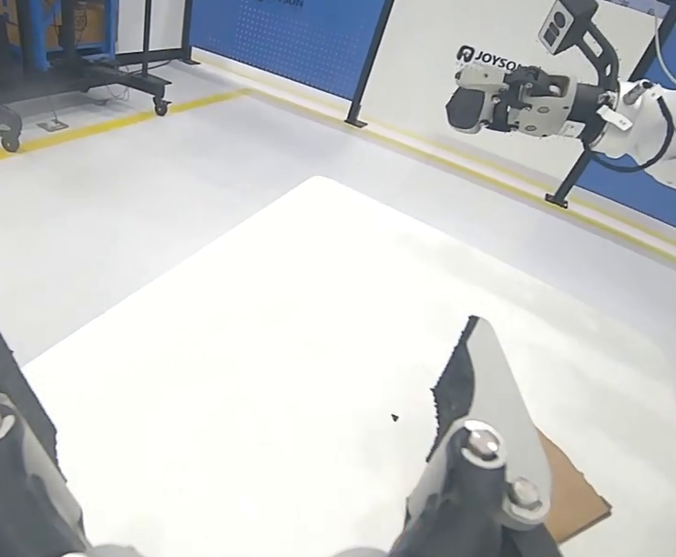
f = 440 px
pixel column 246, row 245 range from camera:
0.6 m
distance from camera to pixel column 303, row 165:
2.5 m
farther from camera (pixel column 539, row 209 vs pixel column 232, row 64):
Pixel column 232, row 64
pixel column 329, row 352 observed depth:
0.5 m
